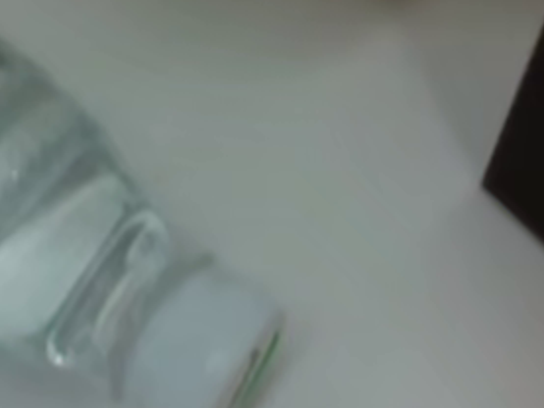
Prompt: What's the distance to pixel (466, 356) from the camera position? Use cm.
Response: 25.6 cm

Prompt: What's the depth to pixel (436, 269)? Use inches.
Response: 10.4 in

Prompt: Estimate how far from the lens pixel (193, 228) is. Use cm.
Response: 26.8 cm

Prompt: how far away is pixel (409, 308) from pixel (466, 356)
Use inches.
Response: 0.6 in

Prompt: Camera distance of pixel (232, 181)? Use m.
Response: 0.272 m

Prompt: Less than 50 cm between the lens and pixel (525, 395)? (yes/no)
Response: yes

